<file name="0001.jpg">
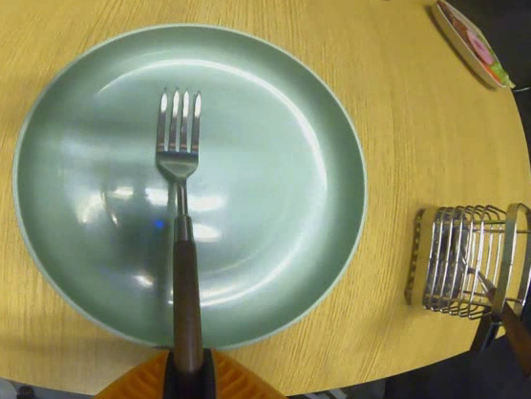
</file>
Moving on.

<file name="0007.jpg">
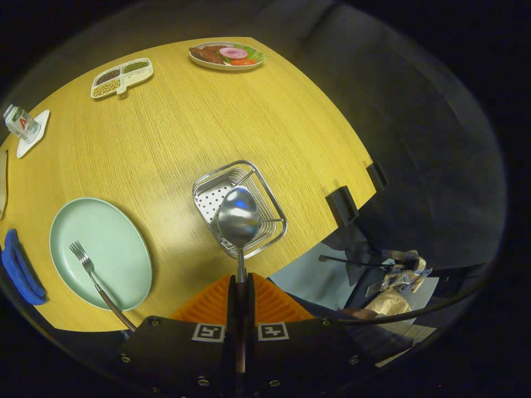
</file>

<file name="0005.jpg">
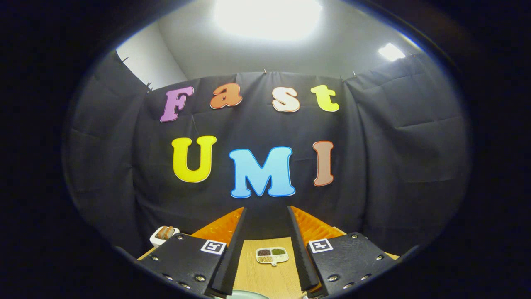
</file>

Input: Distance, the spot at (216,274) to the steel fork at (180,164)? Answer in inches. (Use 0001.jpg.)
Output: 3.0 in
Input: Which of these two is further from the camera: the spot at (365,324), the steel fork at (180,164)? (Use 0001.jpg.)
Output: the spot at (365,324)
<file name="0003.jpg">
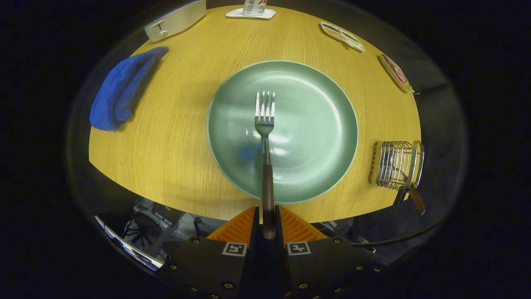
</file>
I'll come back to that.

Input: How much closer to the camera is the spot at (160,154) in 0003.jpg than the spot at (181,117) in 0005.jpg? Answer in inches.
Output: 19.0 in
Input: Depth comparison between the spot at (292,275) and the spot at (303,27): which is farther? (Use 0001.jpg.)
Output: the spot at (303,27)
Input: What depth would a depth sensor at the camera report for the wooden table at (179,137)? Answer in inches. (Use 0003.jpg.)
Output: 6.4 in
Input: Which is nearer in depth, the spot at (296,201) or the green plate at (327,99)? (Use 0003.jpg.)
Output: the spot at (296,201)
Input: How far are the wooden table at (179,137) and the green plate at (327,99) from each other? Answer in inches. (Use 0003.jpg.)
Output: 9.2 in
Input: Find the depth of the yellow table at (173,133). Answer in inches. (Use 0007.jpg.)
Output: 10.3 in
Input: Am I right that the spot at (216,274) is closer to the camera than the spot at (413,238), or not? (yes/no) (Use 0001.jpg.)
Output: yes
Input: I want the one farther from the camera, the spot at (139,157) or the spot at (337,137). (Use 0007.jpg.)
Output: the spot at (337,137)
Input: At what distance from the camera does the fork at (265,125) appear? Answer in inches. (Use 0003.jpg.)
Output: 6.4 in
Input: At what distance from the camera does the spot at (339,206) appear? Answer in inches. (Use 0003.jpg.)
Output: 8.1 in
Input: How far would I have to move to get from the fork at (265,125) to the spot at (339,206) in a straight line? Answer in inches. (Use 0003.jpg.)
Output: 8.3 in
